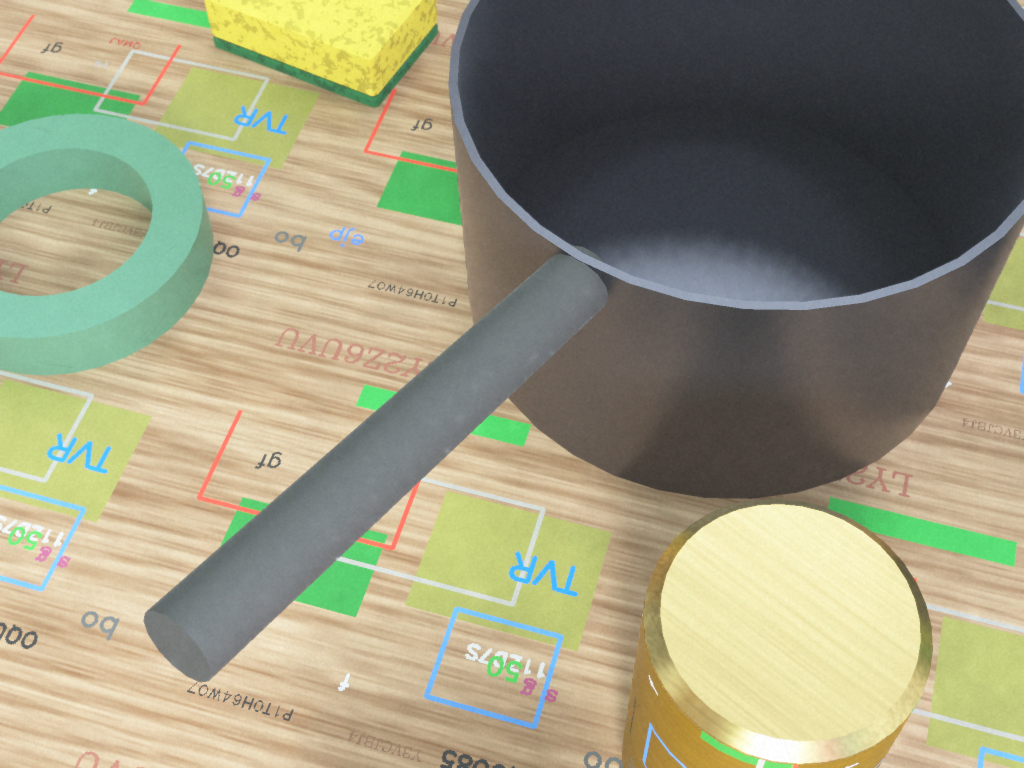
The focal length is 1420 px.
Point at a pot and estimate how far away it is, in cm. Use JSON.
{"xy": [691, 201], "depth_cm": 58.4}
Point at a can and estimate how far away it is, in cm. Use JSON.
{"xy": [776, 644], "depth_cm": 35.9}
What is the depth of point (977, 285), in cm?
44.5
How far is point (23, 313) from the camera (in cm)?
52.9
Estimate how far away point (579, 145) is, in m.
0.602
